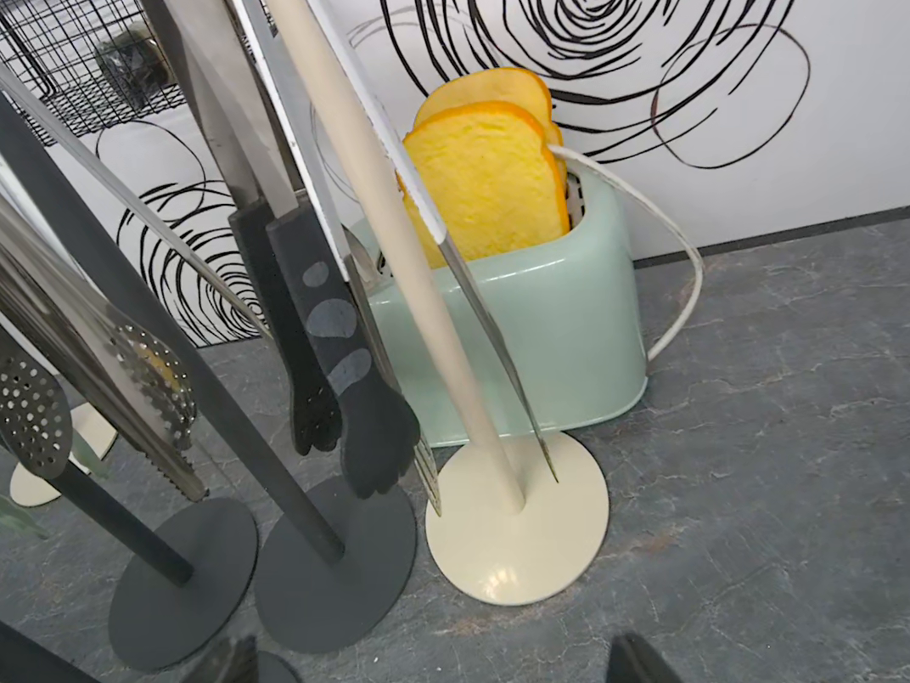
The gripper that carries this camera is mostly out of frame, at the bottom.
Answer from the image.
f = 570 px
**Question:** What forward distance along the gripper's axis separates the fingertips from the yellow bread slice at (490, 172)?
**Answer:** About 12.3 inches.

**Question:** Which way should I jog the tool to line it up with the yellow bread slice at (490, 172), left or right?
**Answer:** For the yellow bread slice at (490, 172), it's right.

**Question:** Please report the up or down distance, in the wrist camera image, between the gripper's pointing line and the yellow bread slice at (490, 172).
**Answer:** Move 0.5 inches up.

